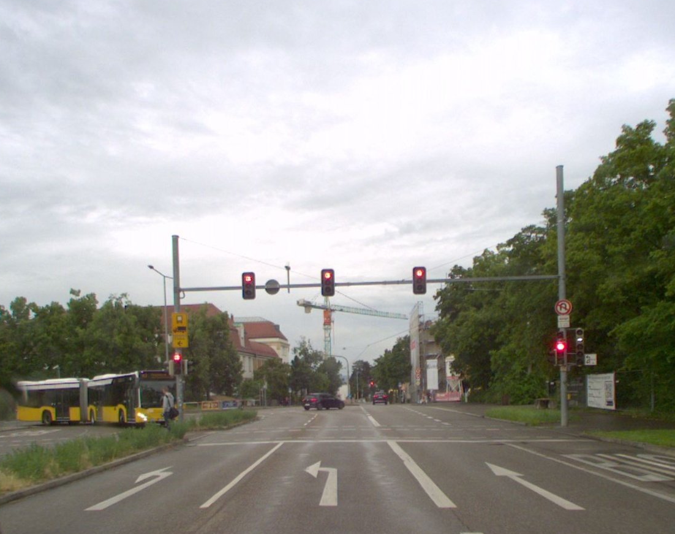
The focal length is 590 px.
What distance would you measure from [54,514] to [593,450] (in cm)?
1224

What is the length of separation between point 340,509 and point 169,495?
2861 millimetres

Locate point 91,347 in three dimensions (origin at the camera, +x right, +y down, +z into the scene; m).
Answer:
(-28.66, 9.19, 67.61)

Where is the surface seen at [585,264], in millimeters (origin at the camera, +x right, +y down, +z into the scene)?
(9793, 22, 24505)

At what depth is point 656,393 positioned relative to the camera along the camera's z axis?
2488cm

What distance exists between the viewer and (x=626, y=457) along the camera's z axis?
42.0ft

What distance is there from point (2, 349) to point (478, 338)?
50.7 meters

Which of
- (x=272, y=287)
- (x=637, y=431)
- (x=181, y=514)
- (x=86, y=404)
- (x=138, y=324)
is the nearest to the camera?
(x=181, y=514)

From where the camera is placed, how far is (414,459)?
12.3 metres

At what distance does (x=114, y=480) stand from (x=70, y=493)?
1.39m

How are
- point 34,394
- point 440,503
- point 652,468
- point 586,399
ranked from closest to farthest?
1. point 440,503
2. point 652,468
3. point 586,399
4. point 34,394

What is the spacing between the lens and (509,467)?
11.2 metres

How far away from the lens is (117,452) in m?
14.0

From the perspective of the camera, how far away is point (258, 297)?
23502mm

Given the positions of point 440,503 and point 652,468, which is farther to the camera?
point 652,468

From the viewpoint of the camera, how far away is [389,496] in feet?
26.6

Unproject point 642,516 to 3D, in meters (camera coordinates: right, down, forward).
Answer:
(3.65, 2.93, 6.81)

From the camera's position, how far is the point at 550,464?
1184 cm

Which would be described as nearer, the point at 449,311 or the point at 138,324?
the point at 449,311

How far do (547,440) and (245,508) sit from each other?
1235 centimetres

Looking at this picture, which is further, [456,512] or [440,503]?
[440,503]

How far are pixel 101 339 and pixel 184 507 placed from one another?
2448 inches

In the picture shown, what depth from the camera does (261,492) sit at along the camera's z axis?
8.49 m
